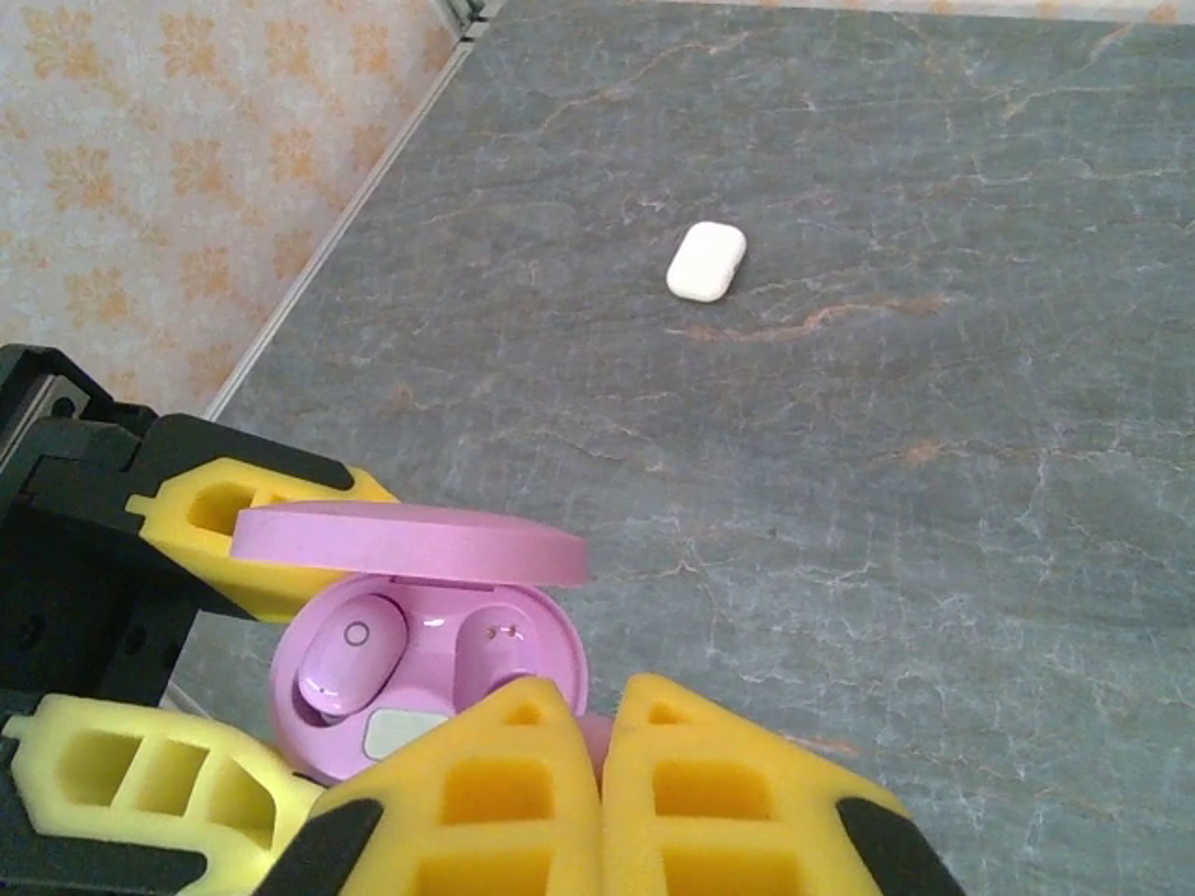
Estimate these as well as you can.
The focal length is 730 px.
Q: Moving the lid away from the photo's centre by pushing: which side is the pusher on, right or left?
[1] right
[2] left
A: 1
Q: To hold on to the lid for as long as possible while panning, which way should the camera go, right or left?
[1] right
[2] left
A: 2
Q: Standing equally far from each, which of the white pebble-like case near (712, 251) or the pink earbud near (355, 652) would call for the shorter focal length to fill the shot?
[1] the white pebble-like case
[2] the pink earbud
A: 1
